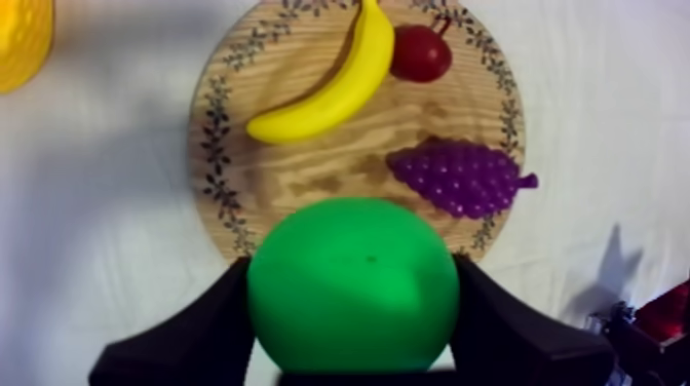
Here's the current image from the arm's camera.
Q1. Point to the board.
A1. x=307, y=175

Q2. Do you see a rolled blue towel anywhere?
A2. No

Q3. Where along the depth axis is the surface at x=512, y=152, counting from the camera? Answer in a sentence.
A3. The surface at x=512, y=152 lies at roughly 391 mm from the camera.

